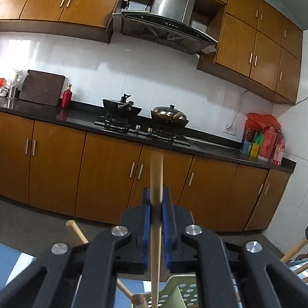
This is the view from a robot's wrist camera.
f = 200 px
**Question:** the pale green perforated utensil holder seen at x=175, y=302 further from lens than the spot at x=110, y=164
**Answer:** no

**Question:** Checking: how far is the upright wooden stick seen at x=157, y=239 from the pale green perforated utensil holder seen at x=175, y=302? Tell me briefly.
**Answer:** Roughly 0.6 ft.

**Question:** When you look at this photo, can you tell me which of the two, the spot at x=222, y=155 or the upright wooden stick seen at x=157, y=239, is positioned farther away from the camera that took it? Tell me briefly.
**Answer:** the spot at x=222, y=155

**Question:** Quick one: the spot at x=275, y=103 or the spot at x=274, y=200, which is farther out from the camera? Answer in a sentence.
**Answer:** The spot at x=275, y=103 is farther.

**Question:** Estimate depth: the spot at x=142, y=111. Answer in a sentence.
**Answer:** That's 5.9 ft.

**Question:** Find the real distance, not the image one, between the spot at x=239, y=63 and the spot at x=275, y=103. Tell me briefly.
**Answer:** About 2.9 ft, straight-line.

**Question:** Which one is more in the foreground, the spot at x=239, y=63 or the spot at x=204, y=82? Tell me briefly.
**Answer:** The spot at x=239, y=63, it seems.

